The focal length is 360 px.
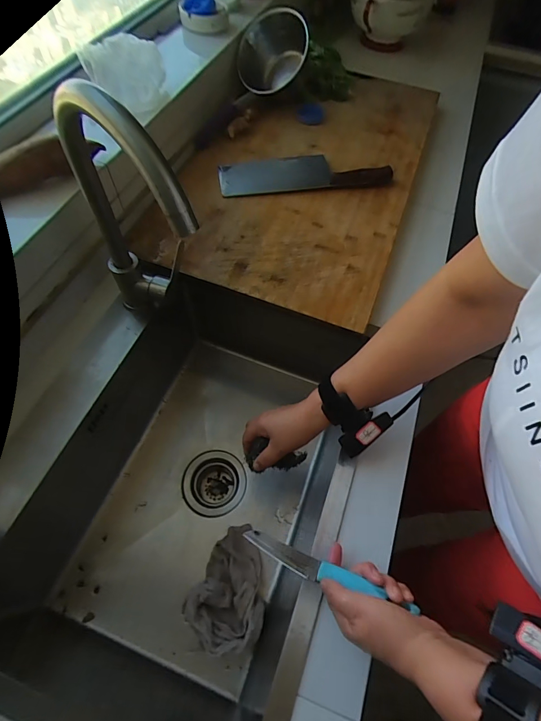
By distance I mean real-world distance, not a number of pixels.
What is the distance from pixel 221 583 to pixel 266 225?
58.7 centimetres

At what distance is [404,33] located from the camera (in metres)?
1.030

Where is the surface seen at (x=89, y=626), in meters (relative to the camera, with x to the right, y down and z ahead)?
(-0.260, 0.384, 0.521)

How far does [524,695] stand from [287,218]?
65.9cm

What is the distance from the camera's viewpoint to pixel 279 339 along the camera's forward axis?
0.658 meters

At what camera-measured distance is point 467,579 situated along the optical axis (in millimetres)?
555

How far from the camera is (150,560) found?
0.580 m

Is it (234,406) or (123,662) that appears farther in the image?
(234,406)

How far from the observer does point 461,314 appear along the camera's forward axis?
0.349m

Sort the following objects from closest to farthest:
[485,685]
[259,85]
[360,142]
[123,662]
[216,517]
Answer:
[485,685], [123,662], [216,517], [360,142], [259,85]

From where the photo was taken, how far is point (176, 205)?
0.289 meters

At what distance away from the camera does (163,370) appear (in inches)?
31.33

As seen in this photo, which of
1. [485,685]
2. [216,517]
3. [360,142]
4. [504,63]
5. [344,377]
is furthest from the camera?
[504,63]

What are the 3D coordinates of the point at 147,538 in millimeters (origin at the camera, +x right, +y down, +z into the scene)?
(-201, 293, 593)

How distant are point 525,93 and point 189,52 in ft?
3.302

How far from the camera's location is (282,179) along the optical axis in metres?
0.710

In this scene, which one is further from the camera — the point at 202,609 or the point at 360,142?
the point at 360,142

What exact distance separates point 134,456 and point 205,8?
1.030 metres

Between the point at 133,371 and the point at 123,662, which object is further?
the point at 133,371

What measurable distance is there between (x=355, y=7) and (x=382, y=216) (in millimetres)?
818

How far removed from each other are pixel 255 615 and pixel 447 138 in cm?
98.4

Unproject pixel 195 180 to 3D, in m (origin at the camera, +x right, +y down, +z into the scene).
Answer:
(-0.145, -0.350, 0.703)

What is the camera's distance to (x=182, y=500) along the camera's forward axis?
2.034ft
